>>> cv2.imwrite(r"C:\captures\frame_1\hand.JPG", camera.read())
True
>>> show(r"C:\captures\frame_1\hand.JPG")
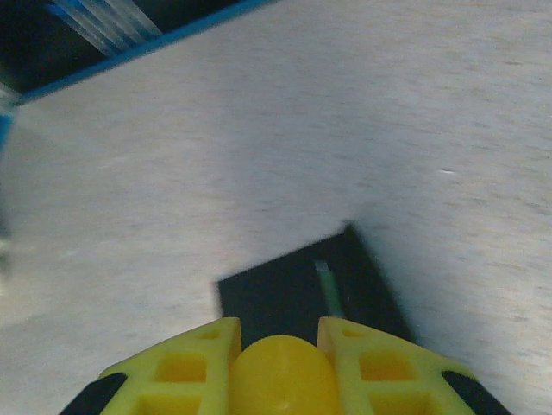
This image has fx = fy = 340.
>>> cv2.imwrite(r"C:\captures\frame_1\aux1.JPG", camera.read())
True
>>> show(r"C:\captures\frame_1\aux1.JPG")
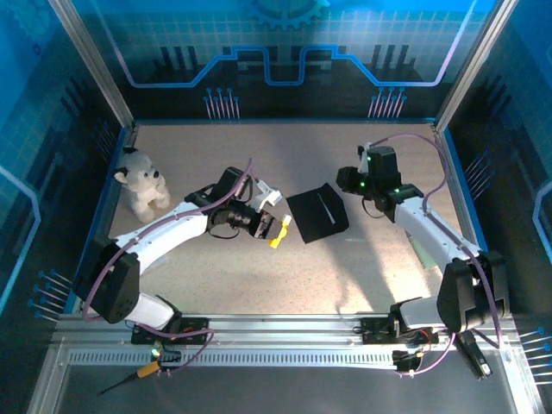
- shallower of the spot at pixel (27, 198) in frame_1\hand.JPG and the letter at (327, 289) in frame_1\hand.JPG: The letter at (327, 289) in frame_1\hand.JPG
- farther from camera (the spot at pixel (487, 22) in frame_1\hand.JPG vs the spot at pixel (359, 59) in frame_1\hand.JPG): The spot at pixel (359, 59) in frame_1\hand.JPG
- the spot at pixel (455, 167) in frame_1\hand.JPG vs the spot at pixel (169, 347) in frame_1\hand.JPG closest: The spot at pixel (169, 347) in frame_1\hand.JPG
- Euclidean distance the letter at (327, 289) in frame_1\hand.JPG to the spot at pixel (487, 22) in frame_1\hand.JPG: 9.9 inches
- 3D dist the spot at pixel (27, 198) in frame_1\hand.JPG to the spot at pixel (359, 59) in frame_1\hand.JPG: 21.3 inches
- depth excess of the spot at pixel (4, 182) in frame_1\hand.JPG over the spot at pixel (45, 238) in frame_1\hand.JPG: 4.6 inches
